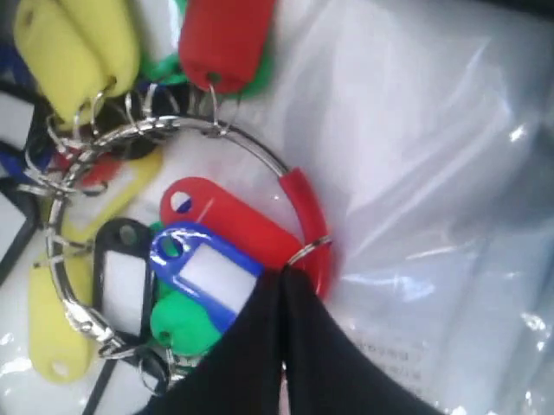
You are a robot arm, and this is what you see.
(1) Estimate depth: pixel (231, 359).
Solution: 7.5cm.
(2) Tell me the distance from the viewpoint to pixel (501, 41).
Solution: 15.6cm.
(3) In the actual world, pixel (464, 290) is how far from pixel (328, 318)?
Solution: 10.9cm.
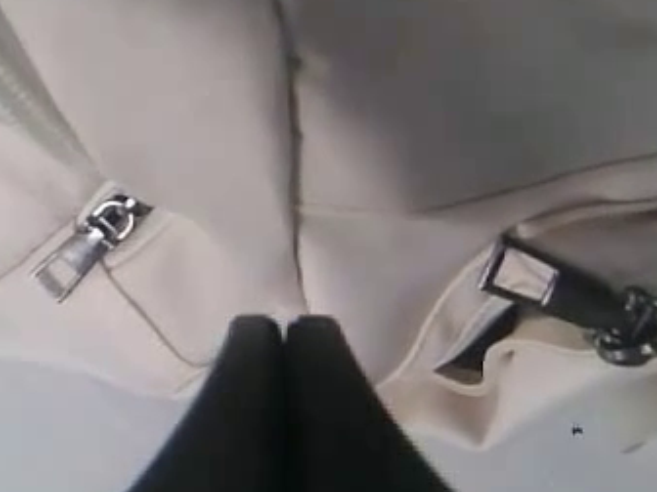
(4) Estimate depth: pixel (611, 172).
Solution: 16.4cm.
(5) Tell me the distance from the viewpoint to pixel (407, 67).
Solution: 14.4cm.
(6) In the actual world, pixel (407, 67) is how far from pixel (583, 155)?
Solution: 3.5cm.
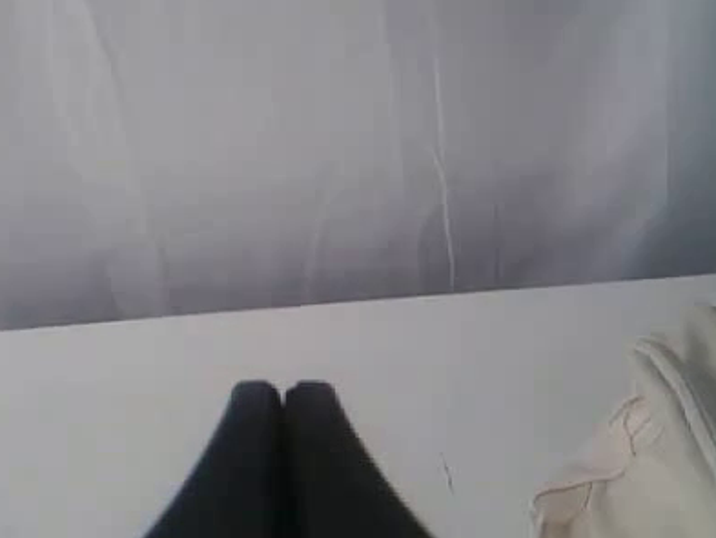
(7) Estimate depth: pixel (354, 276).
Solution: 98.3cm.
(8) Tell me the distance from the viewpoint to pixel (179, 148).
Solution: 89.5cm.
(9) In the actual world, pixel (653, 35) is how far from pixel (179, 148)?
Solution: 46.8cm.
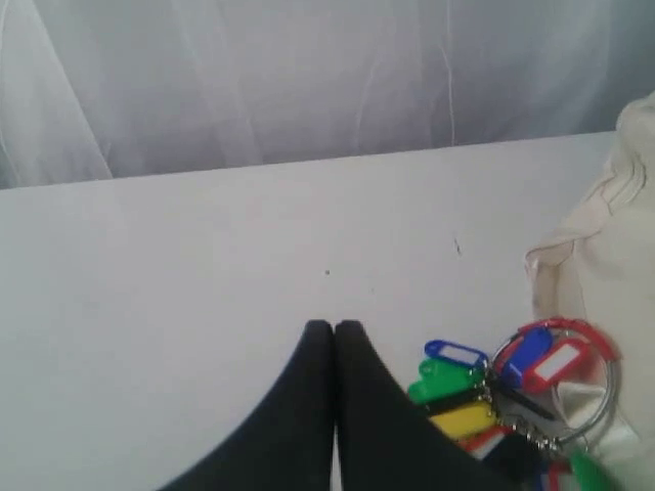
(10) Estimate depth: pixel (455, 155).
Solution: 69.6cm.
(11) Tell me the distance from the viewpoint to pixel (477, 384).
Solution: 34.1cm.
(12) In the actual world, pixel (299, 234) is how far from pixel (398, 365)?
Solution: 22.3cm.
